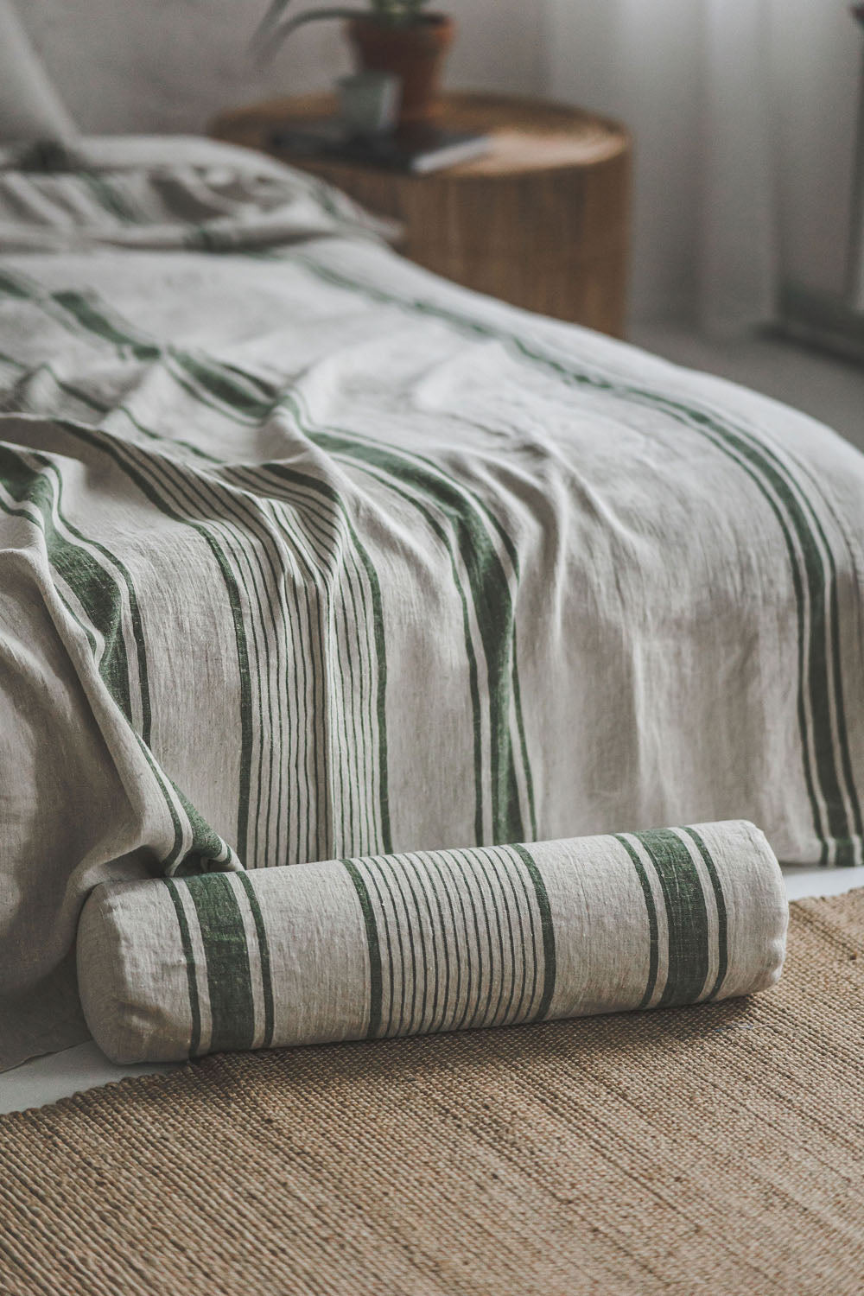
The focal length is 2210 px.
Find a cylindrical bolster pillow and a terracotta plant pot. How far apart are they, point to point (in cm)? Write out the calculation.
Cylindrical bolster pillow: pixel (430, 943), depth ≈ 167.1 cm
Terracotta plant pot: pixel (407, 60), depth ≈ 276.5 cm
Offset across the image ≈ 95.8 cm
Depth offset = 276.5 − 167.1 = 109.4 cm
Straight-line distance = √(offset across the image² + depth offset²) = √(95.8² + 109.4²) = 145.4 cm
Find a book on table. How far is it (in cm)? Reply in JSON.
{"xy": [381, 147], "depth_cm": 265.7}
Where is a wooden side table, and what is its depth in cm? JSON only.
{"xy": [498, 200], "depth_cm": 261.7}
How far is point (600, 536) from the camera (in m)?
1.822
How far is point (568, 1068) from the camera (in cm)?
168.4
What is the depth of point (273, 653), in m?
1.725
